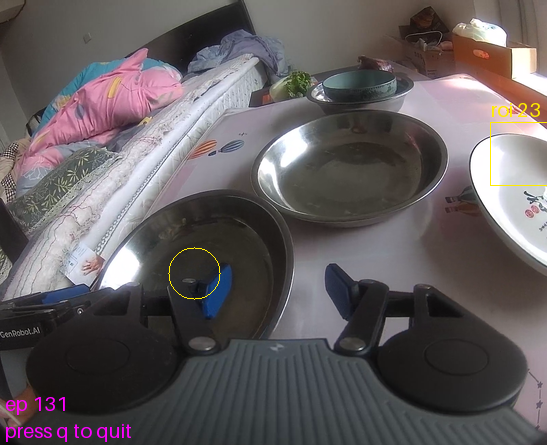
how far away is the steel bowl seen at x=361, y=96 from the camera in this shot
About 30.0 cm
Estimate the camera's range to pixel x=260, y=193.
About 20.2 cm
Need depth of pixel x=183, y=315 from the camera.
About 6.8 cm
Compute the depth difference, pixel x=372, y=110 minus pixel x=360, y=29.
About -110.9 cm
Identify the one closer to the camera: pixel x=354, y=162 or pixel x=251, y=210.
Pixel x=251, y=210
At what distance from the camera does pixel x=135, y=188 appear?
About 43.0 cm
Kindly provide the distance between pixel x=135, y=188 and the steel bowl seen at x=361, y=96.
About 41.2 cm
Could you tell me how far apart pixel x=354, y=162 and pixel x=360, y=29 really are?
About 171.3 cm
